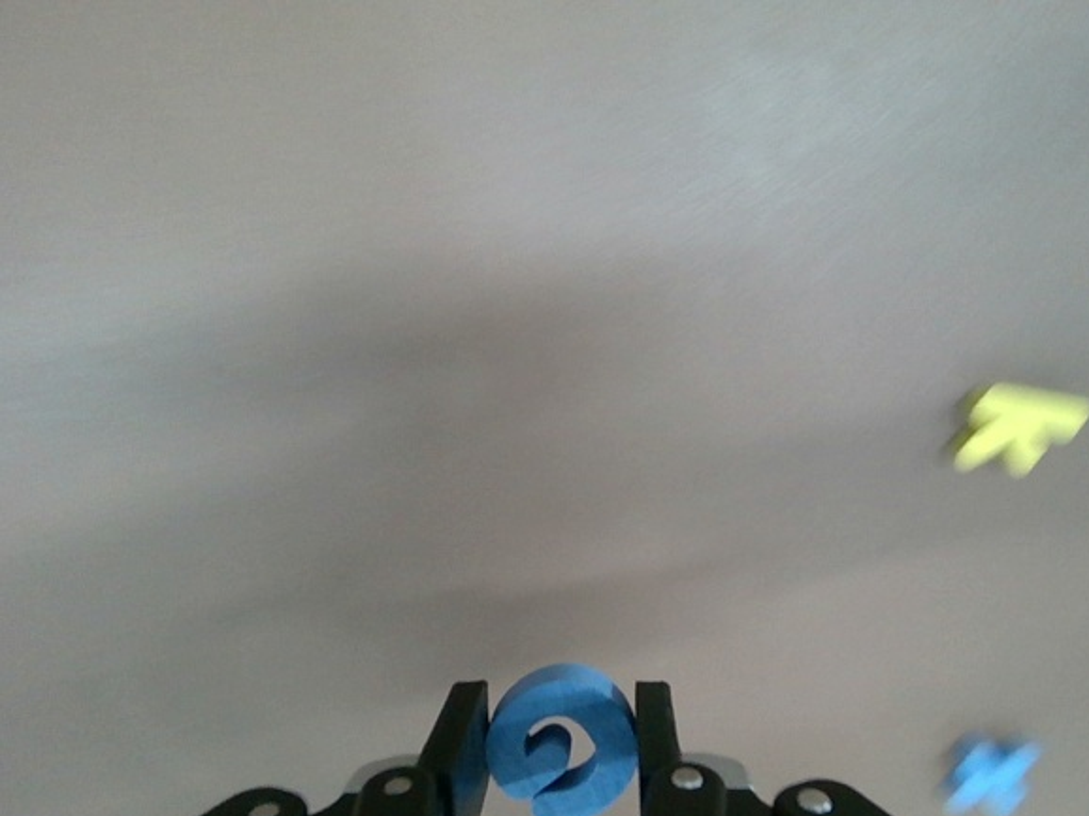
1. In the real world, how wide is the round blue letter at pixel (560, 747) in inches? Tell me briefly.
About 1.4 inches, judging by the image.
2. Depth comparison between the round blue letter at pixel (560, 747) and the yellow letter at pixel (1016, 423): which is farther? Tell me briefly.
the yellow letter
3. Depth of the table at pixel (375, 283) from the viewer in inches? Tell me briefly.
8.1 inches from the camera.
